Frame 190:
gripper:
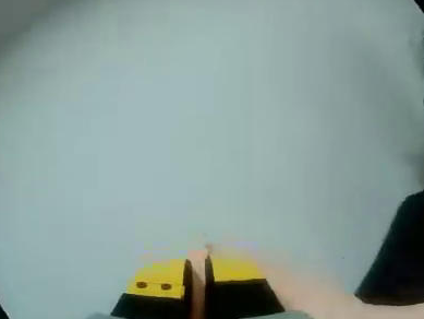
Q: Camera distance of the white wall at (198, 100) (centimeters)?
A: 65.9 centimeters
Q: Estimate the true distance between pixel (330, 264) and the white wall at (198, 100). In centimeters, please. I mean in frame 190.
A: 61.0 centimeters
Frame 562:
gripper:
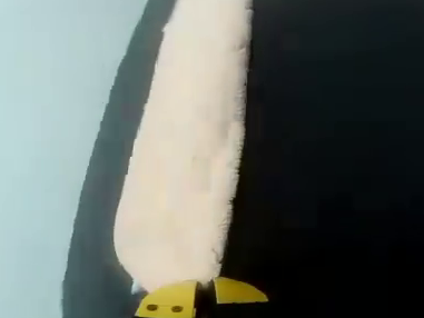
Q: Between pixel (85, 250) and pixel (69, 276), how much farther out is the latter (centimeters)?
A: 6.6 centimeters
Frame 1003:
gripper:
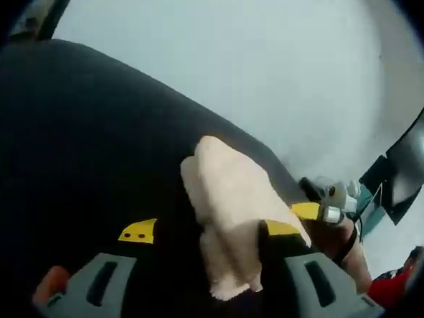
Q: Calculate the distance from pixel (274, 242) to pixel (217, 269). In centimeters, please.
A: 5.8 centimeters
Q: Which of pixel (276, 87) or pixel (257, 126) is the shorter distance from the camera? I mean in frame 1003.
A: Pixel (276, 87)
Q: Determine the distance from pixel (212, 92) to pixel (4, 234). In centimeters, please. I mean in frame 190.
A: 78.6 centimeters
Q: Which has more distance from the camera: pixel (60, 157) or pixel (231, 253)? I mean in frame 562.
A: Pixel (60, 157)
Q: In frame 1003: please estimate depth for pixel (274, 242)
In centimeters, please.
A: 8.3 centimeters
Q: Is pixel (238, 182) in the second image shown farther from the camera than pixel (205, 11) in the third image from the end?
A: No
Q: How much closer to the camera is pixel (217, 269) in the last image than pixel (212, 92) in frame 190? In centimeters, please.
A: 56.8 centimeters
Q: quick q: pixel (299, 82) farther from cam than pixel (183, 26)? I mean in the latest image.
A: Yes
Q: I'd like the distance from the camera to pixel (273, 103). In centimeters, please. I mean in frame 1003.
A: 62.3 centimeters
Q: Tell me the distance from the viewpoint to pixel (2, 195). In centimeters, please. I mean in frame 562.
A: 38.9 centimeters
